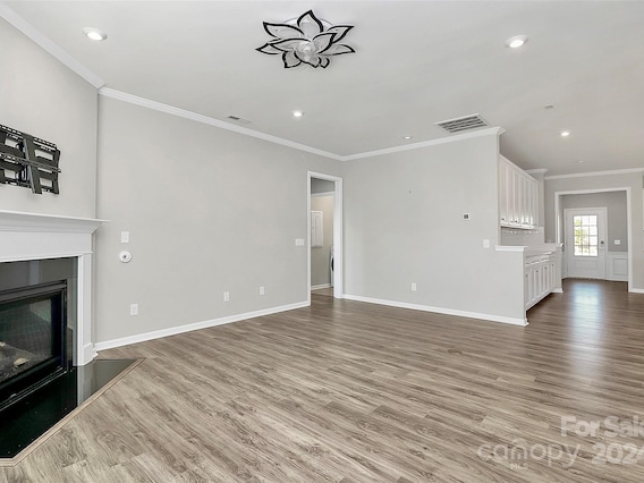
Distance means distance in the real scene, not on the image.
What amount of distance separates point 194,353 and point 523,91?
4.45m

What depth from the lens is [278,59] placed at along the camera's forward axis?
10.3 feet

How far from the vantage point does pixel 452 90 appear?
377cm

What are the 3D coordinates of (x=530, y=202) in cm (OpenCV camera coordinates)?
(420, -79, 718)

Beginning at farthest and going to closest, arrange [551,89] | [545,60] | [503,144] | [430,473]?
[503,144]
[551,89]
[545,60]
[430,473]

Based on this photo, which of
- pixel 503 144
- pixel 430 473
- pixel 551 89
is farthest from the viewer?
pixel 503 144

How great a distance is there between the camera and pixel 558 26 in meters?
2.67

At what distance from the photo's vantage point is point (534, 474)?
180cm

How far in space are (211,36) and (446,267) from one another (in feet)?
14.9

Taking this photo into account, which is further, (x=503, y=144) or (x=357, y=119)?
(x=503, y=144)

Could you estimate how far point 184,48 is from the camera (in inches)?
115

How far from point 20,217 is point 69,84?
1446mm

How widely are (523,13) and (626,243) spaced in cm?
998

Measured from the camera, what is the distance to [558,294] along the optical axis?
7544 millimetres

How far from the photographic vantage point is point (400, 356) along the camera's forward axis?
11.7 ft

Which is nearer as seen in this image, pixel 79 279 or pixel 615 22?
pixel 615 22

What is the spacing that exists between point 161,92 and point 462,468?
4222mm

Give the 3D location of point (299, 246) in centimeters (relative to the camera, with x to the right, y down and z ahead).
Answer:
(-39, 9, 602)

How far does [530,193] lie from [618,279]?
16.7 feet

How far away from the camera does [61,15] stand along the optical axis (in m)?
2.48

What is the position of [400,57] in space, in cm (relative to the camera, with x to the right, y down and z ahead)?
(69, -161, 309)

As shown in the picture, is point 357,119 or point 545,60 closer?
point 545,60

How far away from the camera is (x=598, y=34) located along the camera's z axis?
277 centimetres
